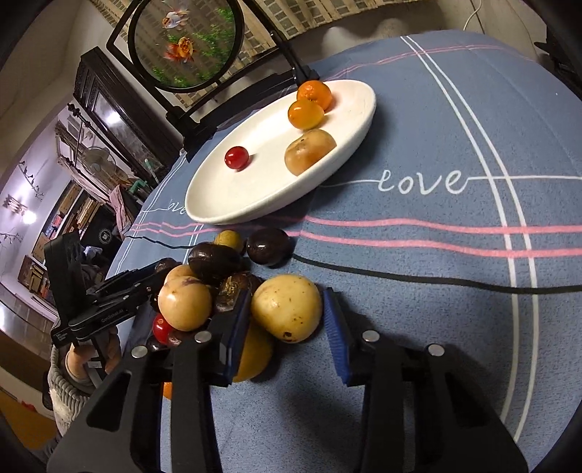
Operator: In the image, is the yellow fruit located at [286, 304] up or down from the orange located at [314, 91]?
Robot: down
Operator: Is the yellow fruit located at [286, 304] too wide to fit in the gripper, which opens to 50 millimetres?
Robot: no
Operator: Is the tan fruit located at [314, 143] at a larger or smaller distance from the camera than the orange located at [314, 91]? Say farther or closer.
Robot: closer
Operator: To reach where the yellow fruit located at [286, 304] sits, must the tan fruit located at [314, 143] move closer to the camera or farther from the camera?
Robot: closer
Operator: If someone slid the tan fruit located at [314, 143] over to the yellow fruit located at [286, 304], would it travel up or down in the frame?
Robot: down
